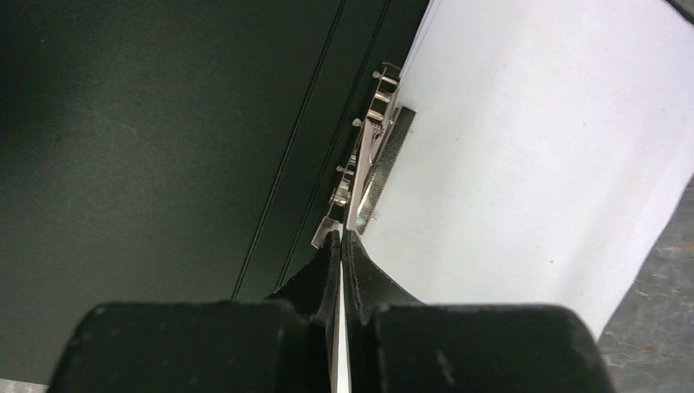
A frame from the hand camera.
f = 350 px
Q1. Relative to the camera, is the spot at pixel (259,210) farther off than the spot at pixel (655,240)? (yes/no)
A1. No

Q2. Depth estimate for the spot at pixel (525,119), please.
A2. The spot at pixel (525,119) lies at roughly 20.1cm from the camera.

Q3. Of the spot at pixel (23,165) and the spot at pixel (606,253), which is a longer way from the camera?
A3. For the spot at pixel (23,165) versus the spot at pixel (606,253), the deeper object is the spot at pixel (606,253).

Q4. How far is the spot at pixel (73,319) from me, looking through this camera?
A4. From the lens, the spot at pixel (73,319) is about 16.8cm away.

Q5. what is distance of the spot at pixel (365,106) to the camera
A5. The distance between the camera and the spot at pixel (365,106) comes out to 17.7cm.

